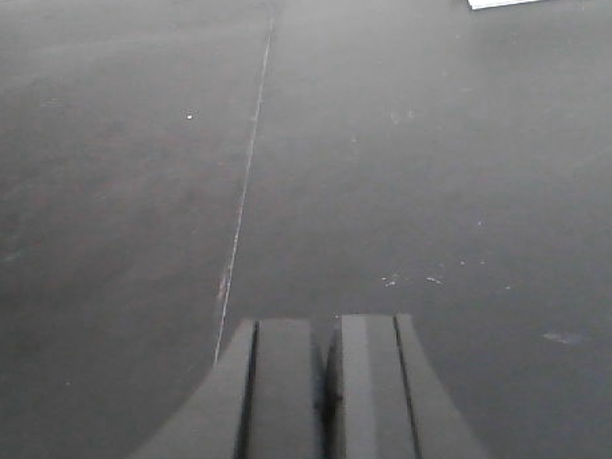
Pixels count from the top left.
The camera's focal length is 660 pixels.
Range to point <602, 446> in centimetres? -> 24.1 centimetres
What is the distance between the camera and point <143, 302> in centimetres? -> 33.5 centimetres
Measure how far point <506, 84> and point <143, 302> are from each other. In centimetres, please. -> 28.9 centimetres
